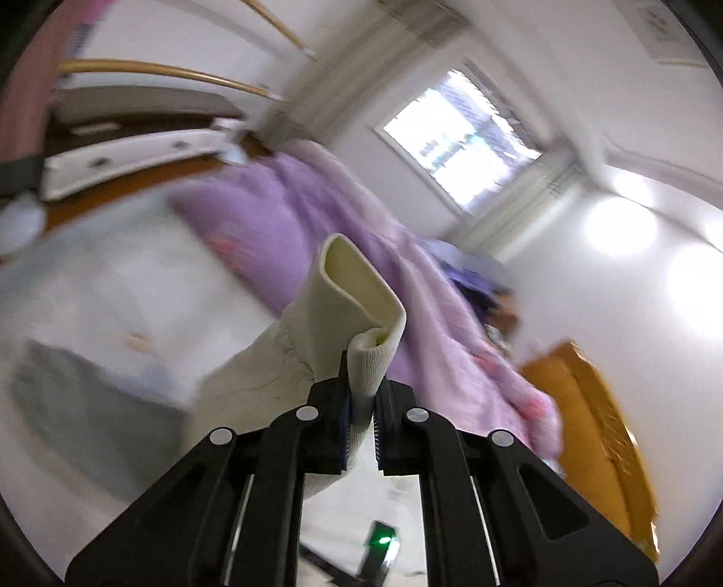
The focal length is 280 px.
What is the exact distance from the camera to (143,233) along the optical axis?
1.270 feet

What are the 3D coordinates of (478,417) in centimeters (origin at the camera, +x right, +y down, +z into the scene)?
(35.6, 37.9, 71.8)

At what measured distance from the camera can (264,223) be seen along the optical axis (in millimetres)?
577

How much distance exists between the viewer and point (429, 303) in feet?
2.55

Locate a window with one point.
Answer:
(461, 140)

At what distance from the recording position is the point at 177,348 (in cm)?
34.2

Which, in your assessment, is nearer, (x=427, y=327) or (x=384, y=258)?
(x=427, y=327)

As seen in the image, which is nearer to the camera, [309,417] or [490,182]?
[309,417]

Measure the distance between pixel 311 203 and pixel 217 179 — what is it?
304 millimetres

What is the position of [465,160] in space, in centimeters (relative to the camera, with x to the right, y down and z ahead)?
(118.4, -146.3, 269.9)

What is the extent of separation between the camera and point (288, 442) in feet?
0.21

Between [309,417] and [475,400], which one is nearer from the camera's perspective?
[309,417]

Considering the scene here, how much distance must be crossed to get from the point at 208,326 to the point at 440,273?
3.151 feet

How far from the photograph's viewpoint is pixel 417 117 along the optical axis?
8.264 feet

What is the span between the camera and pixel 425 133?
2609 mm

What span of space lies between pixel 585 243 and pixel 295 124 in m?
3.18

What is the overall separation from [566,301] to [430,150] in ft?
6.82

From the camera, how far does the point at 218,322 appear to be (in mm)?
431

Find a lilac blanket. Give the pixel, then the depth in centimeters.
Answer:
(353, 217), 90.1 centimeters
